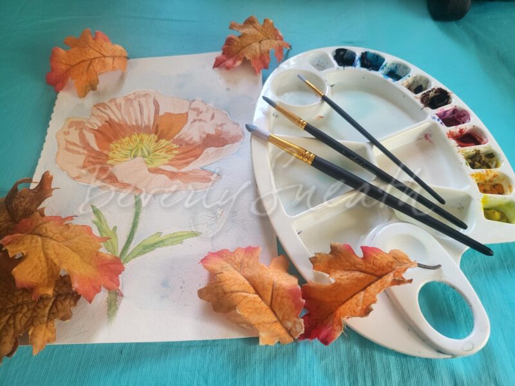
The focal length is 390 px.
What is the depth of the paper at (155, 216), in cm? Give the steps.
Edge pixels: (157, 56), (157, 340)
Real size ≈ 26.7 cm
Size in pixels = 340 - 56 = 284 px
Distance from the camera = focal length * real size / size in pixels = 390 * 26.7 / 284 = 36.7 cm
